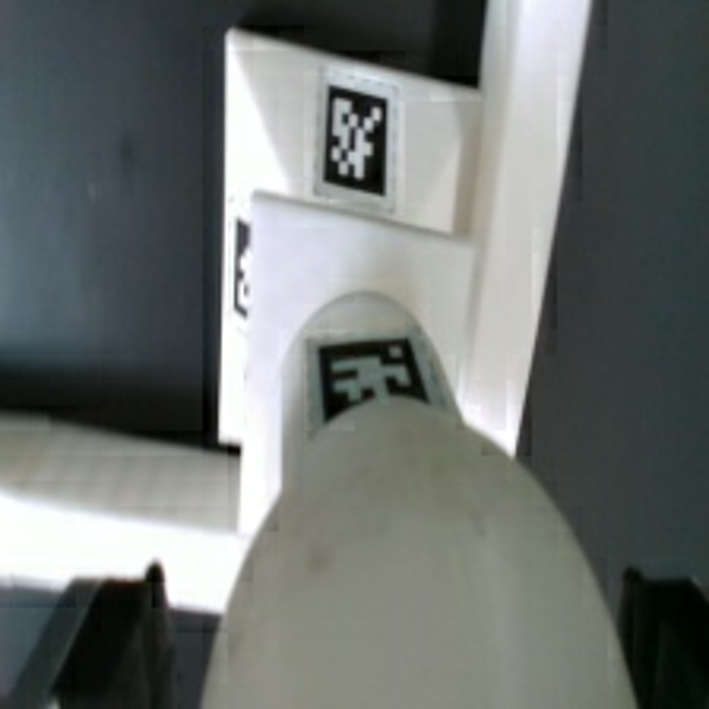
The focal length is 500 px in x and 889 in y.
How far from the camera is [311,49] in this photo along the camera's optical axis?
16.7cm

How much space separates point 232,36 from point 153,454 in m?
0.093

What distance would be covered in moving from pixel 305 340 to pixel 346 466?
46mm

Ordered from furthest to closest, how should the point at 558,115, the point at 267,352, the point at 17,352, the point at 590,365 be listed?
1. the point at 590,365
2. the point at 17,352
3. the point at 558,115
4. the point at 267,352

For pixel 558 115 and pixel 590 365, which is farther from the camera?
pixel 590 365

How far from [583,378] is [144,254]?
17.5 centimetres

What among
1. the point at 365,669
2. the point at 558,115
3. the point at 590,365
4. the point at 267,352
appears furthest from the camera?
the point at 590,365

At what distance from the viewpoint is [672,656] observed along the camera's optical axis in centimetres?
7.2

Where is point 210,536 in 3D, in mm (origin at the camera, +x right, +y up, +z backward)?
(-52, -37, -175)

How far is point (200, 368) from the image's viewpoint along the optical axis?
194 millimetres

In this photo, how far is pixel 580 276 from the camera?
19.8 cm

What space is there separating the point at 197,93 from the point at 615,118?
0.151 meters

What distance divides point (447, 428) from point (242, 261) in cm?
11.9

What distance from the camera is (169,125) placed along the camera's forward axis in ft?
0.569

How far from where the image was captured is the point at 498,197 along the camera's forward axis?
0.158 meters

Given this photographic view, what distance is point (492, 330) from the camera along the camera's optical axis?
0.168 metres

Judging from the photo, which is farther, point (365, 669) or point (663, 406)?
point (663, 406)

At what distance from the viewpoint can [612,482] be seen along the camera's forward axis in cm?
22.0

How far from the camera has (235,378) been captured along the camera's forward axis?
187 mm

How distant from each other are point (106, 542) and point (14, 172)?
0.258 ft

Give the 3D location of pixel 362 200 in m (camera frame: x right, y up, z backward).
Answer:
(0.001, 0.027, -0.162)

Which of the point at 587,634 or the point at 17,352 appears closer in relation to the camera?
the point at 587,634

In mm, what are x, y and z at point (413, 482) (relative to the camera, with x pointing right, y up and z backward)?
(7, -9, -62)
